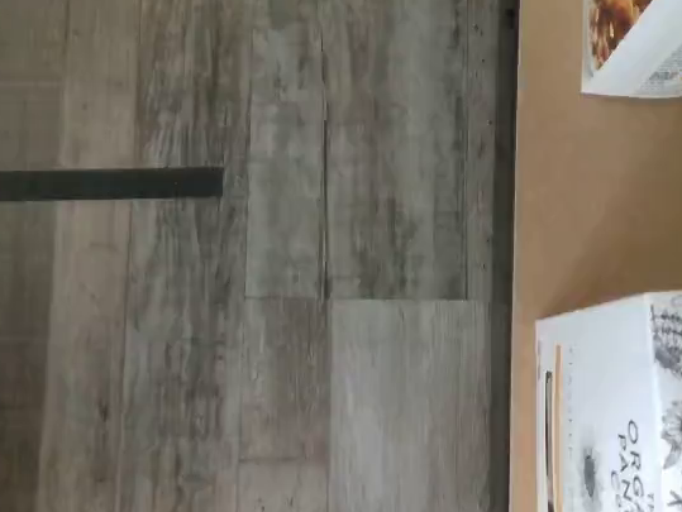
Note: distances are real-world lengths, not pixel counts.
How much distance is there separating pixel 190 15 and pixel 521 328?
0.941 feet

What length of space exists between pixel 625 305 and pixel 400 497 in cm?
26.2

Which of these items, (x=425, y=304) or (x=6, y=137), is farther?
(x=6, y=137)

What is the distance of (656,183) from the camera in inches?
15.09

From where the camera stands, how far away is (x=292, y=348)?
18.12 inches

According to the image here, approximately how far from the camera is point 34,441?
464 millimetres

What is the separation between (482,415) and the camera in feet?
1.47

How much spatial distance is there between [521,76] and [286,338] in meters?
0.20

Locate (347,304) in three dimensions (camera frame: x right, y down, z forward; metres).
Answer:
(0.004, 0.029, 0.462)

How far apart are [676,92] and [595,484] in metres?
0.22

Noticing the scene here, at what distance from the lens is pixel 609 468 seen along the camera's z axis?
237mm

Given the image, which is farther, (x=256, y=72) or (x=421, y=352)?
(x=256, y=72)

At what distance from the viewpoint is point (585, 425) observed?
268mm

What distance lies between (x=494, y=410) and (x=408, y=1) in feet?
0.85

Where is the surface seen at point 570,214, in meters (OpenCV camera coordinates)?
(0.117, -0.021, 0.386)

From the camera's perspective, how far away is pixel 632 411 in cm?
21.6

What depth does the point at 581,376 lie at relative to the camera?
0.28m

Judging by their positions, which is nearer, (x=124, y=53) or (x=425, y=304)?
(x=425, y=304)

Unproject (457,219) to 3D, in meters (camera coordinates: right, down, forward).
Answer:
(0.071, -0.023, 0.465)

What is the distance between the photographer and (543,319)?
38.0 centimetres

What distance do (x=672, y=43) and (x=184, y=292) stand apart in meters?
0.30
